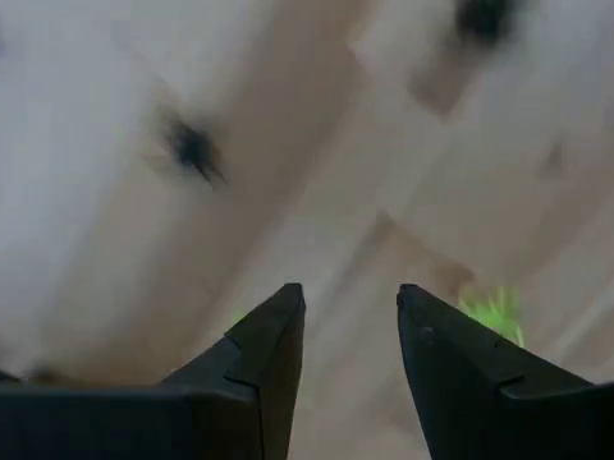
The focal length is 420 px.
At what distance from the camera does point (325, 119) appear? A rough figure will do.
About 15cm.
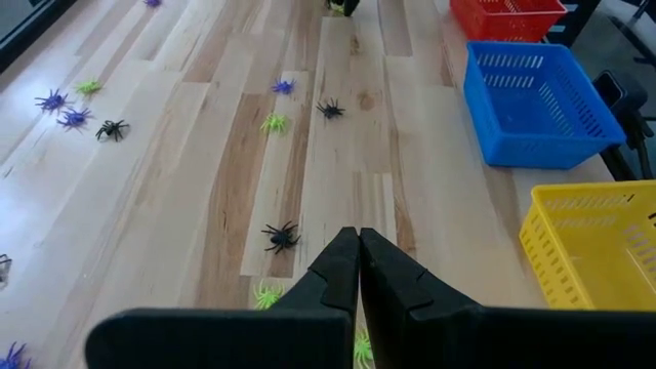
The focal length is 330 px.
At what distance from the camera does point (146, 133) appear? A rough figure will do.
About 37cm.
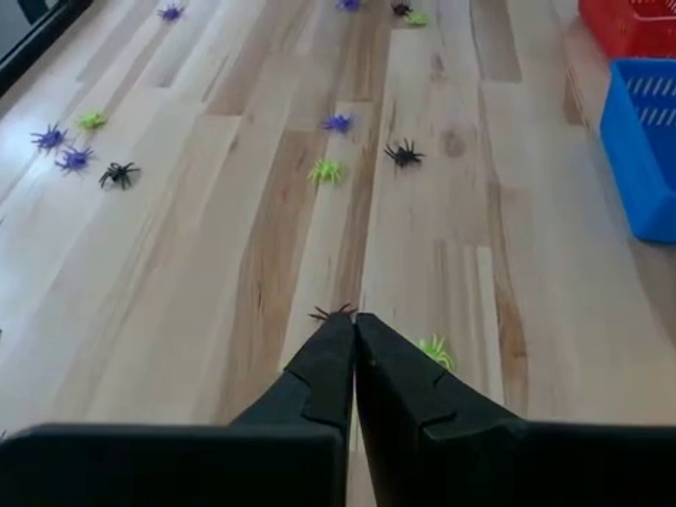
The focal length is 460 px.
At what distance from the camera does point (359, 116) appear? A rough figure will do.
About 43cm.
